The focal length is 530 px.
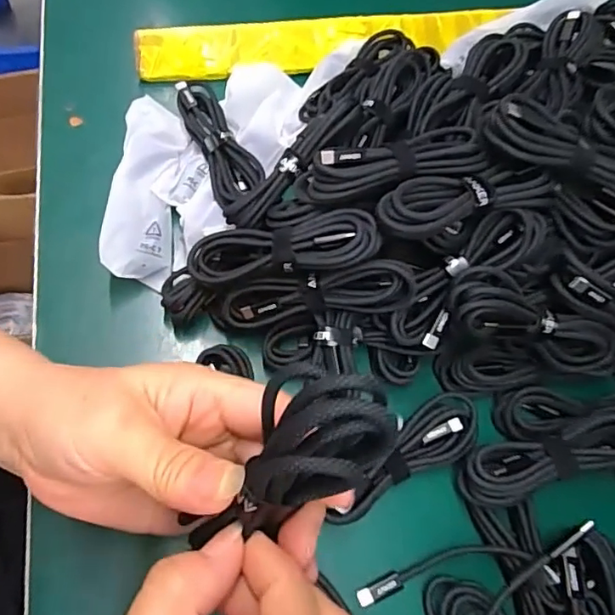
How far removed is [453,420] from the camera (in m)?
0.340

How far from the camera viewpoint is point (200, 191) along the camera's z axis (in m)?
0.373

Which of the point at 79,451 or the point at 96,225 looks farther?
the point at 96,225

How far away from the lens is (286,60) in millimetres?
434

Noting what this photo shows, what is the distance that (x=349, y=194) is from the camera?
0.311 meters

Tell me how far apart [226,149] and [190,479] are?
0.836 ft

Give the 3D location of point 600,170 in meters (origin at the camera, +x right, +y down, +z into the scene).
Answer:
(0.162, -0.078, 0.323)

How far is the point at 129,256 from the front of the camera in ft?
1.107

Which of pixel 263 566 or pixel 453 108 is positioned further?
pixel 453 108

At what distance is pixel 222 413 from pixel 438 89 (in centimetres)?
28.6

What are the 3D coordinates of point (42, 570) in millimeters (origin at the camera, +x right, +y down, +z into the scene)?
(-152, 149, 289)

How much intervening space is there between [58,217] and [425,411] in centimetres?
29.4

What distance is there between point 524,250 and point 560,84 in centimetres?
15.2

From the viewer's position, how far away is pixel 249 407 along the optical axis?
0.200m

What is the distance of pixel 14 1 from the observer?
139.4 cm

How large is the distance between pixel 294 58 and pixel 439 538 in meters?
0.370

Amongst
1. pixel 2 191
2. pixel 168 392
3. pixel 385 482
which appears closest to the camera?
pixel 168 392

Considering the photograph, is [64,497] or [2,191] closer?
[64,497]

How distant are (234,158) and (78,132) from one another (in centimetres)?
14.6

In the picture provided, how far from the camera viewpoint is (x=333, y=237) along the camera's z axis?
30.3 cm

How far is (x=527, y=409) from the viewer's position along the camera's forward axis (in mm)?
365

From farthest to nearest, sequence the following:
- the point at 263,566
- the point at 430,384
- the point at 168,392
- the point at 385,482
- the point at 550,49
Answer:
the point at 550,49, the point at 430,384, the point at 385,482, the point at 168,392, the point at 263,566

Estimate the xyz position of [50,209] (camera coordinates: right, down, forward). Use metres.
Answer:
(-0.199, -0.076, 0.384)
